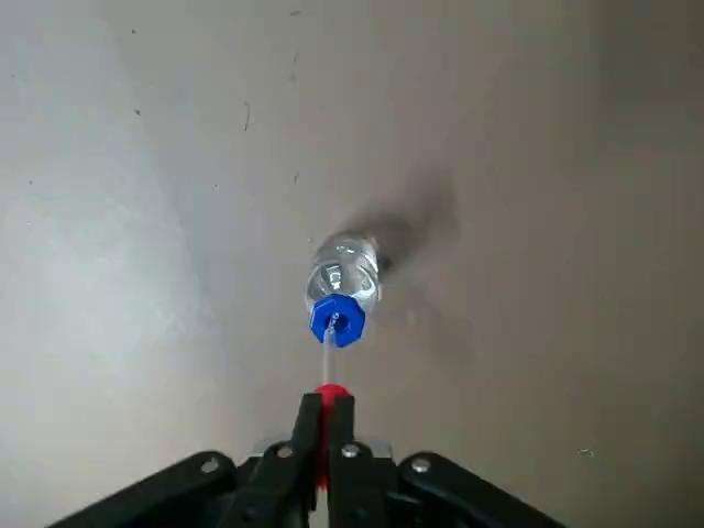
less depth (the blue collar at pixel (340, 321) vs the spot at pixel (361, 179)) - The blue collar at pixel (340, 321).
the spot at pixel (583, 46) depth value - 30.6 cm.
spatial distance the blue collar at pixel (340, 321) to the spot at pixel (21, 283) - 31.5 cm.
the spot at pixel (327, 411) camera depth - 13.7 cm.
